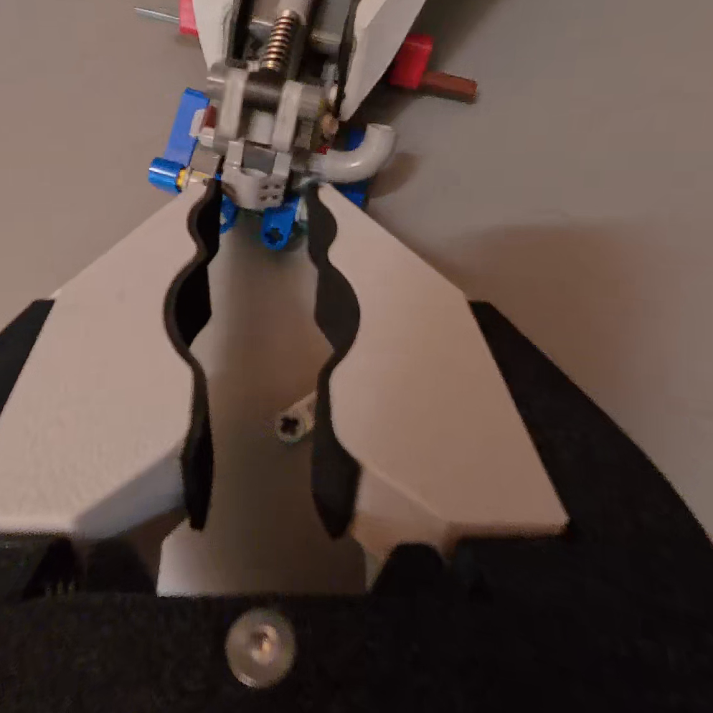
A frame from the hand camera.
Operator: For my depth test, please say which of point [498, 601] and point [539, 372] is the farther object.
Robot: Point [539, 372].
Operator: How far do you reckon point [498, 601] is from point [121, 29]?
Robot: 197 mm.
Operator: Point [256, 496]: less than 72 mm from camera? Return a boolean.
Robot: False
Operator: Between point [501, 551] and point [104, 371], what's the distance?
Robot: 54 mm.
